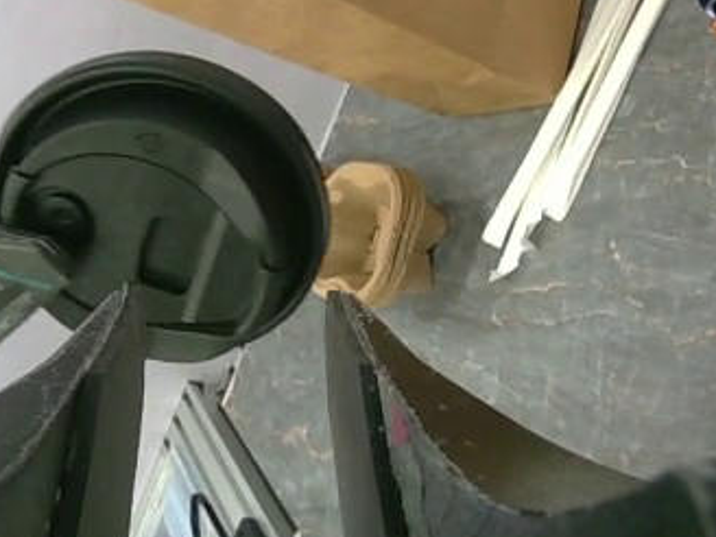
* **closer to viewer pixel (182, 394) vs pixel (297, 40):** pixel (297, 40)
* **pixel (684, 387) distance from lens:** 467 millimeters
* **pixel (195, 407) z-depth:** 924 millimeters
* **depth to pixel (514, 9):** 541 millimeters
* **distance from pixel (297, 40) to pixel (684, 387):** 300 millimeters
